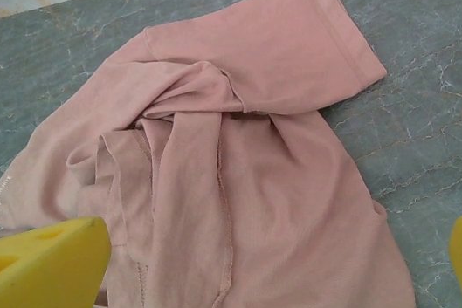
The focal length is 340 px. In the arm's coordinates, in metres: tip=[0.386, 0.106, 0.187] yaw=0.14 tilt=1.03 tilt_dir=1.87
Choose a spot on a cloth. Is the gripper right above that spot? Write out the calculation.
Cloth: at (237, 209)
Where the gripper would land: (333, 277)
Gap right in the image ≈ -0.056 m
Gap up in the image ≈ 0.039 m
Image right, in the arm's axes = (cos(yaw), sin(yaw)) = (cos(0.14), sin(0.14)) = (0.990, 0.140)
Image up, in the arm's axes = (-sin(yaw), cos(yaw)) = (-0.140, 0.990)
Move = gap right × image right + gap up × image up = -0.056 × (0.990, 0.140) + 0.039 × (-0.140, 0.990) = (-0.061, 0.031) m
Goal = tip + move = (0.386, 0.106) + (-0.061, 0.031) = (0.325, 0.137) m
Length of the move = √((-0.061)² + 0.031²) = 0.068 m
Lined up (within 0.02 m)? 0.068 ≥ 0.02, so no
